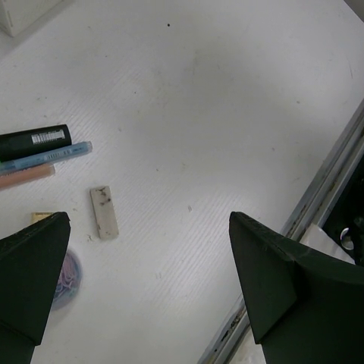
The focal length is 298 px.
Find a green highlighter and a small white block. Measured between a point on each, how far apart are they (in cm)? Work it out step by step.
Green highlighter: at (12, 144), depth ≈ 29.5 cm
Small white block: at (104, 213), depth ≈ 31.5 cm
Offset across the image ≈ 11.3 cm
Depth offset = 31.5 − 29.5 = 2.0 cm
Distance = √(offset across the image² + depth offset²) = √(11.3² + 2.0²) = 11.5 cm
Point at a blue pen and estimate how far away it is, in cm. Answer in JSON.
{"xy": [42, 158], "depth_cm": 30.6}
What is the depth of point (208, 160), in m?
0.372
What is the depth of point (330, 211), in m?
0.408
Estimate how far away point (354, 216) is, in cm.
41.7
